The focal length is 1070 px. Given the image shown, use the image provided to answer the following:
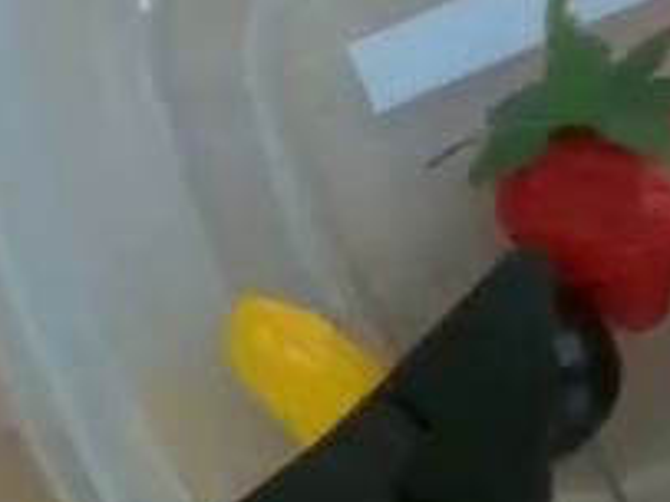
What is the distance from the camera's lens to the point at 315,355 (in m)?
0.160

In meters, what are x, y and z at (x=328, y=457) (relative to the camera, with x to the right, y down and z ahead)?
(0.000, 0.012, 0.067)

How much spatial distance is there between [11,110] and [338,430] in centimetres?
12.6

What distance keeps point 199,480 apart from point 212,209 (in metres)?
0.041

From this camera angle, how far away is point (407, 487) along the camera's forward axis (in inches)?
2.50

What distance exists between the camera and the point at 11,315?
17.8 centimetres

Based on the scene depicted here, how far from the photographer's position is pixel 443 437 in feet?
0.226

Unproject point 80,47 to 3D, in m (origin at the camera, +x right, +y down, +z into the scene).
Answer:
(-0.040, -0.033, 0.181)

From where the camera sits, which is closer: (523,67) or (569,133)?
(569,133)

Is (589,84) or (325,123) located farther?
(325,123)

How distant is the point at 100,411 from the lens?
0.576 ft

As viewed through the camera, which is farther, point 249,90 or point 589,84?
point 249,90

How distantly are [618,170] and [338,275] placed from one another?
0.058m

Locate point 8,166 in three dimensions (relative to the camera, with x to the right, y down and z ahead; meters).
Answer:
(-0.050, -0.014, 0.180)

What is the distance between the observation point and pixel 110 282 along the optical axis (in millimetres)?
177

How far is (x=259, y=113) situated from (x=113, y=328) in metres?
0.039

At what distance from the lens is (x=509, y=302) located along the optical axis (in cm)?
9.0

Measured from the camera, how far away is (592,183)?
12.9 centimetres

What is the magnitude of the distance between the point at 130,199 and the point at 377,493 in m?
0.122

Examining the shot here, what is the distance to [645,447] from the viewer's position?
16.6cm
